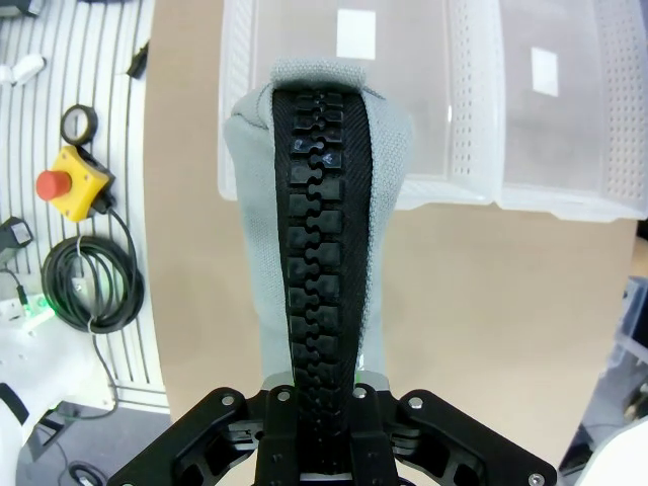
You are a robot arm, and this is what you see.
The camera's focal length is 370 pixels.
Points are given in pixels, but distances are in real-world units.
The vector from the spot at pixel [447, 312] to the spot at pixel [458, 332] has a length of 3cm.
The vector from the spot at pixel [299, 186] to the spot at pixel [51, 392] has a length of 53cm.
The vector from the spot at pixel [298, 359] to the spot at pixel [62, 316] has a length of 53cm.
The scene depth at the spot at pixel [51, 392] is 39cm.
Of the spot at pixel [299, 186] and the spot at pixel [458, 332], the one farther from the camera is the spot at pixel [458, 332].
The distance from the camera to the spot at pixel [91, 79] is 41cm.
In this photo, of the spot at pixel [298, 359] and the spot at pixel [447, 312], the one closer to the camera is the spot at pixel [298, 359].
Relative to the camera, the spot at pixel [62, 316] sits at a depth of 45cm.
